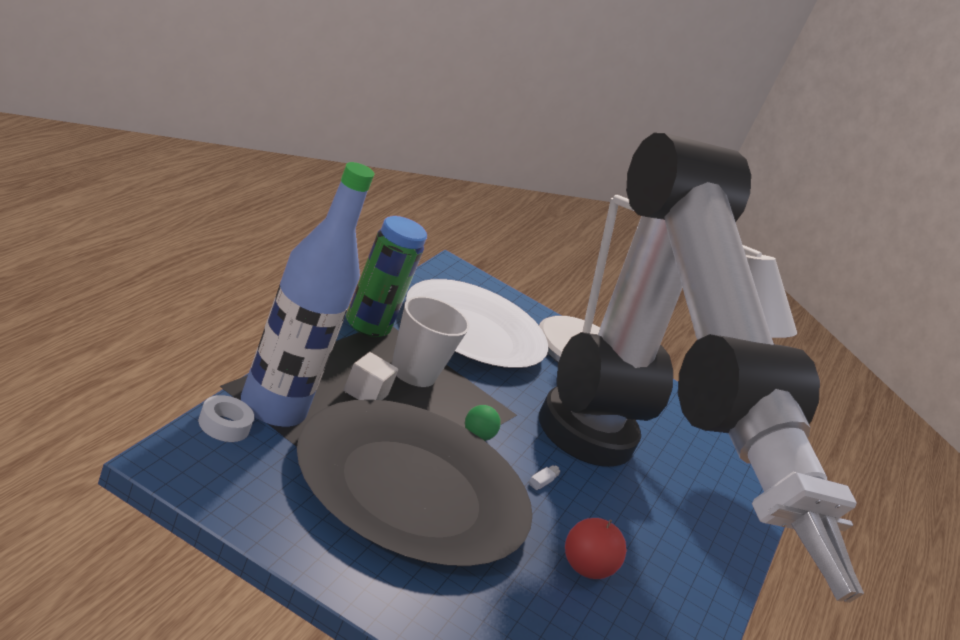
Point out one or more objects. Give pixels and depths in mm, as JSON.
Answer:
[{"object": "ball", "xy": [483, 422], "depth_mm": 1454}]

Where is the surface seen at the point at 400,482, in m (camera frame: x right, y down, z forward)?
(-0.086, 0.176, 1.345)

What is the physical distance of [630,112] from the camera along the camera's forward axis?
15.992 ft

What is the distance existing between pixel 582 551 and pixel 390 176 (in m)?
3.292

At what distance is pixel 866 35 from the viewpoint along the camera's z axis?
186.71 inches

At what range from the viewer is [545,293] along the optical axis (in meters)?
4.135

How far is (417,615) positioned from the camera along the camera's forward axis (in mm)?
1184

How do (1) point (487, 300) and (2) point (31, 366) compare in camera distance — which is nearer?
(1) point (487, 300)

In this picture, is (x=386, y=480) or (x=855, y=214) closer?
(x=386, y=480)

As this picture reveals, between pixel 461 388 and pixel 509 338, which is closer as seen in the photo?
pixel 461 388

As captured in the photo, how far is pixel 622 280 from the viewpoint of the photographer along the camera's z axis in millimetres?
1488

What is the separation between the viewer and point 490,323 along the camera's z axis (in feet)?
5.698

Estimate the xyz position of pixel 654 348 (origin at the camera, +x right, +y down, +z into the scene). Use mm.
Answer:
(211, 34, 1502)

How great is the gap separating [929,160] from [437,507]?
3.637m

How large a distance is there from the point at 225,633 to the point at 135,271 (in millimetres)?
1272

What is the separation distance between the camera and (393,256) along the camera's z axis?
1528mm

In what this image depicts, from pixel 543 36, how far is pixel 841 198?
132.6 centimetres

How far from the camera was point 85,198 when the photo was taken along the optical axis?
3525 mm
